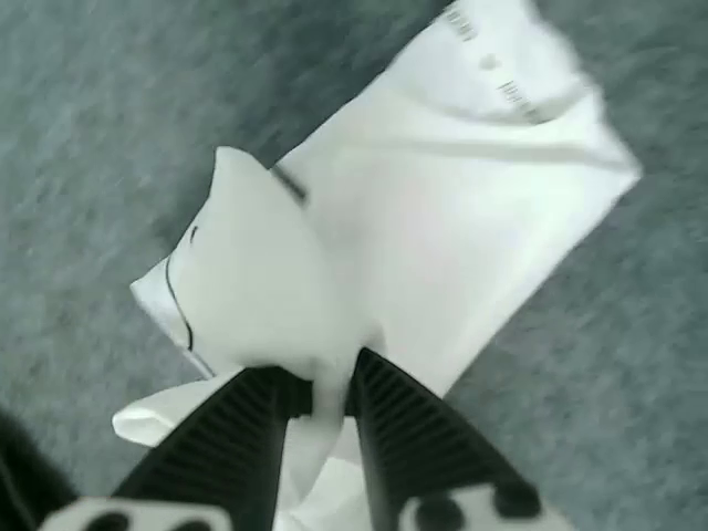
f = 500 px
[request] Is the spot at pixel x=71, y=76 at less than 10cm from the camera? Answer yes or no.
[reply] no
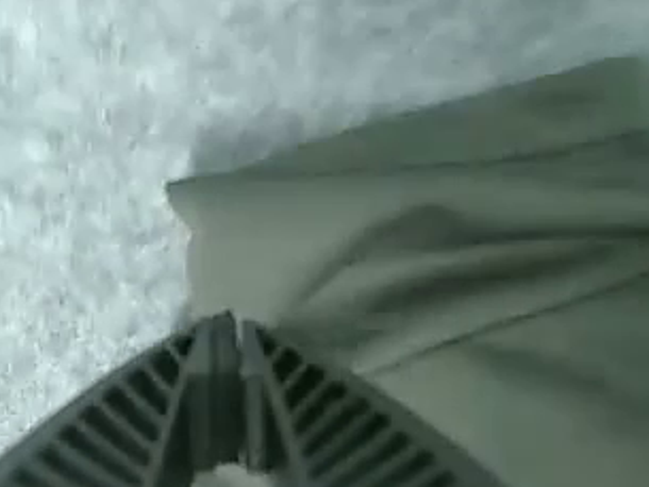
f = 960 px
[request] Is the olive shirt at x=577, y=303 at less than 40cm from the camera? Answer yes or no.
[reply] yes
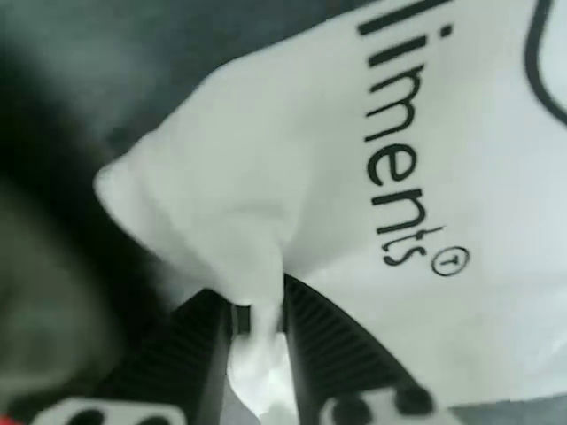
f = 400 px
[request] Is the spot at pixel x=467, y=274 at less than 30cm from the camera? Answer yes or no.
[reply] yes
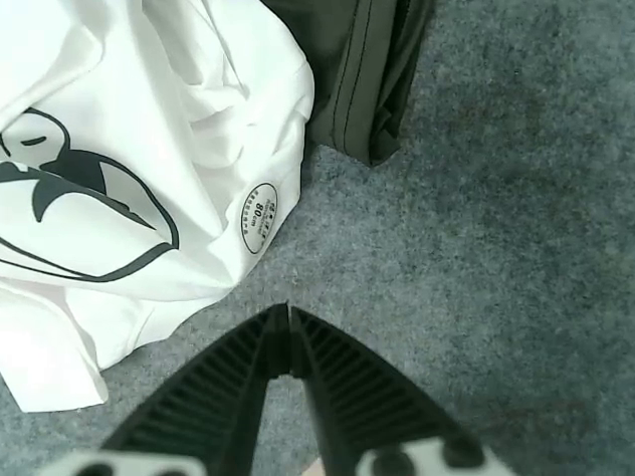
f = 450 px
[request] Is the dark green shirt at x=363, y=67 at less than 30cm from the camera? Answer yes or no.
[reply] yes
